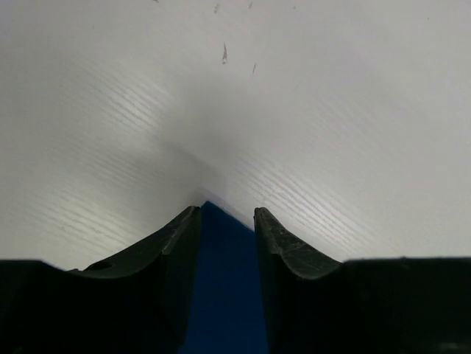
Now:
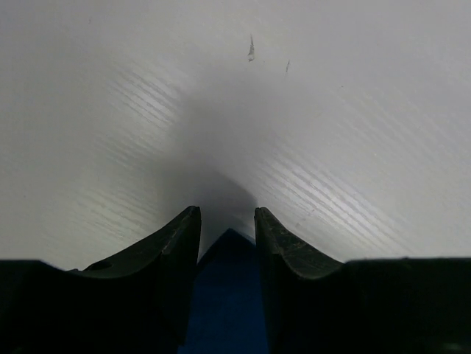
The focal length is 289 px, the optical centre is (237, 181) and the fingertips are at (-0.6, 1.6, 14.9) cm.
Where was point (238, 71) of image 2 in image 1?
[214, 72]
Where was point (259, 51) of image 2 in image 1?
[231, 56]
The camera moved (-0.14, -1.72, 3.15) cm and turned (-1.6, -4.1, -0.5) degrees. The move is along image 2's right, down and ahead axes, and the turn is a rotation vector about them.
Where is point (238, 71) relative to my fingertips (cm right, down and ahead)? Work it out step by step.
Same point in image 1: (214, 72)
Lens distortion: small
Without the rotation = (214, 72) rotated by (1.6, 4.1, 0.5) degrees = (236, 63)
Shift in y = 63 − 71 = -8 px, too small to triangulate
Depth ≈ 13.9 cm
Right of the camera = (x − centre x) × depth ÷ focal length = (238 − 237) × 13.9 ÷ 289 = 0.0 cm
Down from the camera = (y − centre y) × depth ÷ focal length = (71 − 181) × 13.9 ÷ 289 = -5.3 cm
Offset = (right, down, depth) − fingertips = (0.0, -5.3, 13.9) − (-0.6, 1.6, 14.9) = (0.6, -6.9, -1.0) cm
Would the fingertips close on that exact spot? no
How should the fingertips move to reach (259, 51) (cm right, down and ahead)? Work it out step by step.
Same point in image 1: (231, 56)
Lens distortion: small
Without the rotation = (231, 56) rotated by (1.6, 4.1, 0.5) degrees = (253, 46)
Shift in x = 253 − 259 = -6 px, too small to triangulate
Depth ≈ 13.8 cm
Right of the camera = (x − centre x) × depth ÷ focal length = (259 − 237) × 13.8 ÷ 289 = 1.1 cm
Down from the camera = (y − centre y) × depth ÷ focal length = (51 − 181) × 13.8 ÷ 289 = -6.2 cm
Offset = (right, down, depth) − fingertips = (1.1, -6.2, 13.8) − (-0.6, 1.6, 14.9) = (1.7, -7.8, -1.1) cm
Would the fingertips close on that exact spot? no
